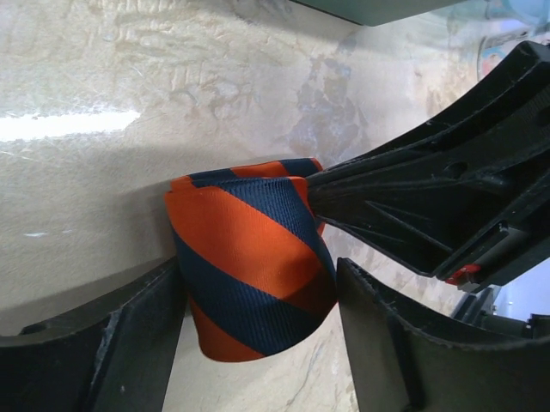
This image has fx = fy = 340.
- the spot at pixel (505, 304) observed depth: 29 inches
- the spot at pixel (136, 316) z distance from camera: 4 inches
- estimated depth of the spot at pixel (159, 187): 6 inches
